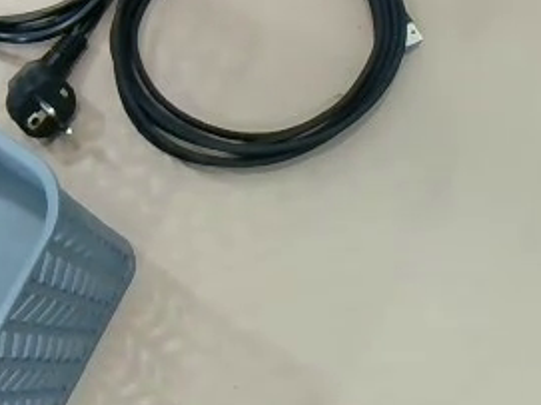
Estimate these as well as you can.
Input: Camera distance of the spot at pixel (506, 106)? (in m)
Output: 0.383 metres
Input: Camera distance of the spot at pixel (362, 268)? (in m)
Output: 0.373 metres
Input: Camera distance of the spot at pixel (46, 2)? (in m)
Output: 0.436 metres
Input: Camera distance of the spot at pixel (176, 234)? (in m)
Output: 0.390 metres
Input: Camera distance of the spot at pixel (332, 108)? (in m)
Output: 0.381 metres
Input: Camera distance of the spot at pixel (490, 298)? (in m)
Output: 0.361 metres
